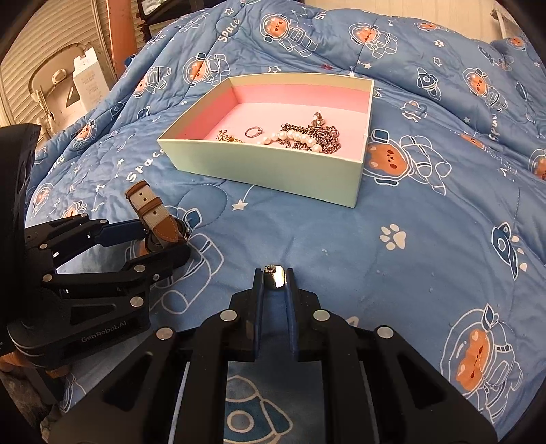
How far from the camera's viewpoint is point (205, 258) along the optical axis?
143 millimetres

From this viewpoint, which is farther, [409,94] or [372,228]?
[409,94]

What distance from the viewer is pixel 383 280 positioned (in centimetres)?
11.2

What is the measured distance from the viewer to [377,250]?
0.412 feet

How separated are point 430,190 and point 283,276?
150mm

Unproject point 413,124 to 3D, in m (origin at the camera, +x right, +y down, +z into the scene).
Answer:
(0.171, -0.116, 0.192)

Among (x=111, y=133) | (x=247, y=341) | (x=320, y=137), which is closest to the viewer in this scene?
(x=247, y=341)

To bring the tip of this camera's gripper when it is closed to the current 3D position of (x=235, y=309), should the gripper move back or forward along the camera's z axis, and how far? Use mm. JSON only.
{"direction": "back", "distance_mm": 42}

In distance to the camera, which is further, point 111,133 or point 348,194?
point 111,133

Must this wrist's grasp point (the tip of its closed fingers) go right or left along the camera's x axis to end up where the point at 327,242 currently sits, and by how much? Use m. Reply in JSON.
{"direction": "right", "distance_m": 0.036}

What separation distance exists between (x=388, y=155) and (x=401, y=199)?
6.1cm

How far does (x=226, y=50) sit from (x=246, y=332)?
1.616 feet

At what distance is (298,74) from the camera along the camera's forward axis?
0.21 m

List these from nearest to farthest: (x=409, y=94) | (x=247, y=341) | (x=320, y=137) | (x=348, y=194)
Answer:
(x=247, y=341), (x=348, y=194), (x=320, y=137), (x=409, y=94)

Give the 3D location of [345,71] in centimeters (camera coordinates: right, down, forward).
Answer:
(15.1, -30.7, 33.3)

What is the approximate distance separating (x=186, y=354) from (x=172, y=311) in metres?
0.06

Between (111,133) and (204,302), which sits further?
(111,133)

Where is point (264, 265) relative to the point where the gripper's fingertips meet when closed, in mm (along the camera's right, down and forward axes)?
(-6, -8, 3)

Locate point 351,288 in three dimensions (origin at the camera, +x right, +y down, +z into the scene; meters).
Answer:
(0.047, 0.040, 0.113)

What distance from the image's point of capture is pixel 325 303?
0.361ft

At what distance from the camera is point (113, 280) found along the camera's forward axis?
85 millimetres

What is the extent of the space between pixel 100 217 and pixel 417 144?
14.39 inches

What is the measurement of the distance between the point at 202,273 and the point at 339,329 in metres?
0.10

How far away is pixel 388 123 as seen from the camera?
0.20 m

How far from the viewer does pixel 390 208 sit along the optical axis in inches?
5.69

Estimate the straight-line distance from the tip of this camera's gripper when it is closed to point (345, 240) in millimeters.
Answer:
53

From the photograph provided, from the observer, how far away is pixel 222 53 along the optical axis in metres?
0.34
